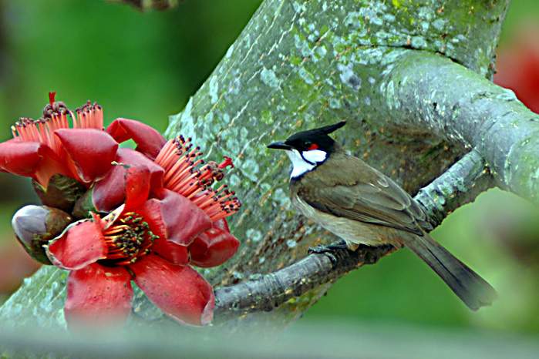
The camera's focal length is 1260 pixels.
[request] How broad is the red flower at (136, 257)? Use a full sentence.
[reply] The red flower at (136, 257) is roughly 89 millimeters across.
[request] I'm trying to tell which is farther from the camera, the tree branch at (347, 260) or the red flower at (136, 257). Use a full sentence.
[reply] Between the tree branch at (347, 260) and the red flower at (136, 257), the more distant from the lens is the tree branch.
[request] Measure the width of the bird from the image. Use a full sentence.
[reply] The real width of the bird is roughly 64 millimeters.
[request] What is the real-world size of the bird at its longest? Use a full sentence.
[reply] Judging from the image, the bird is about 212 millimeters long.
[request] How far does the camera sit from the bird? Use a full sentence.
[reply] The bird has a depth from the camera of 1049 millimeters.
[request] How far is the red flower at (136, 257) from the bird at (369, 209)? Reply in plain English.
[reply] Straight-line distance, the red flower at (136, 257) to the bird at (369, 209): 356 millimeters.
